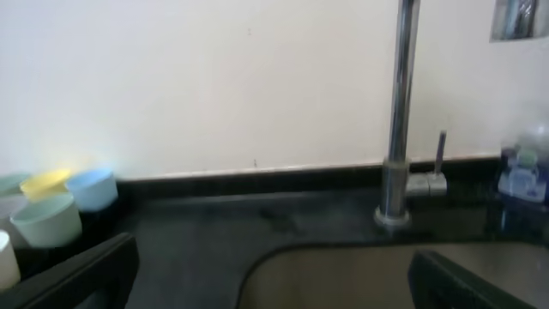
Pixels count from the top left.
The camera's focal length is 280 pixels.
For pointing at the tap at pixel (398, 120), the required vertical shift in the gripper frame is down.
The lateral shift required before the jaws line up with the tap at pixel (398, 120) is 0.162 m to the right.
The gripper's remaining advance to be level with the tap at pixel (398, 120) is 0.287 m.
